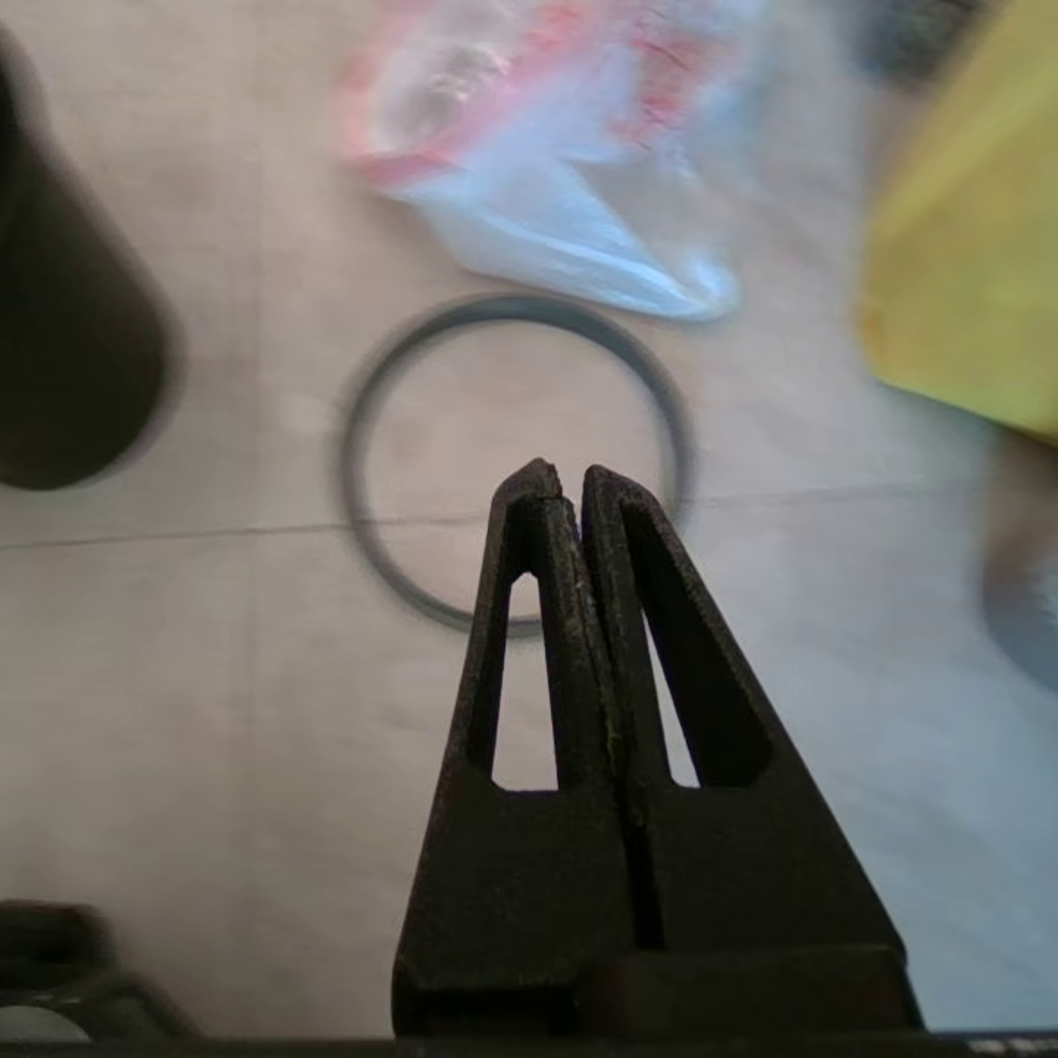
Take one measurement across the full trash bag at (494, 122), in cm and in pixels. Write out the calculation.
True size ≈ 31.0 cm
Edges: (344, 98), (748, 164)
Apparent size = √((748 − 344)² + (164 − 98)²) = 409 px
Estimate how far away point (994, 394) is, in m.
0.593
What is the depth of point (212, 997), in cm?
62.6
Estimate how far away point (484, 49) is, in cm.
68.9
